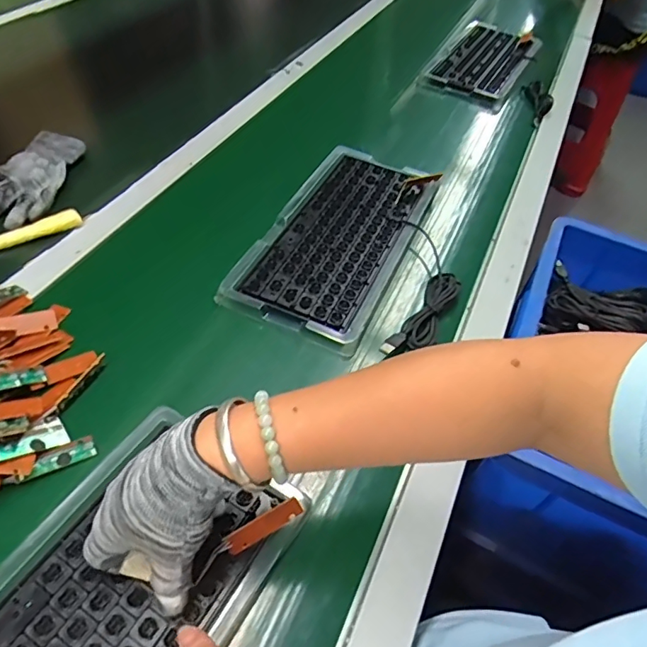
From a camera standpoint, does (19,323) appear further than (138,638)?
Yes

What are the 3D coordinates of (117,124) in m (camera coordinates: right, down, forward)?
(-0.720, -0.696, 1.769)

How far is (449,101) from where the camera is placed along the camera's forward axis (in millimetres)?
924

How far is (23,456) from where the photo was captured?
39.4 cm

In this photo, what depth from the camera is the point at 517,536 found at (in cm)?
58.3

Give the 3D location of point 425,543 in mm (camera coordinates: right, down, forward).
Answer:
(77, 165, 381)

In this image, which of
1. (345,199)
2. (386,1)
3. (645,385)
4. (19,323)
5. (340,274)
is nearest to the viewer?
(645,385)

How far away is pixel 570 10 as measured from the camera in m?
1.576

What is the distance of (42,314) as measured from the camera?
495mm

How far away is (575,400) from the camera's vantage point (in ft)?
0.864

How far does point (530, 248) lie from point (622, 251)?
0.614ft

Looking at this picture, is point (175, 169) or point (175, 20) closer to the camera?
point (175, 169)

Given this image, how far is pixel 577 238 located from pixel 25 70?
1665 millimetres

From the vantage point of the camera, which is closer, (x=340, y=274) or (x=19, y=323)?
(x=19, y=323)

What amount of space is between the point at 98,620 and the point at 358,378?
0.775ft

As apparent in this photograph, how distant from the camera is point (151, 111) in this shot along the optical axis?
1.747m

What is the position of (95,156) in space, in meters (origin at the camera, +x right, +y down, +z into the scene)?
(-0.826, -0.603, 1.834)

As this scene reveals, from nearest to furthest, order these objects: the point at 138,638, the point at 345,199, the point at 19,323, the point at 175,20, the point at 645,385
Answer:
the point at 645,385, the point at 138,638, the point at 19,323, the point at 345,199, the point at 175,20

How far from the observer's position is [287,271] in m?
0.558

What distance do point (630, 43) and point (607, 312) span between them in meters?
1.726

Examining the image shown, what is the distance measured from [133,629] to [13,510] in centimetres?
13.3

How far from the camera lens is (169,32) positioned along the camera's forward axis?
5.060 feet

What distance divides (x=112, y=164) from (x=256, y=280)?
160.1 centimetres
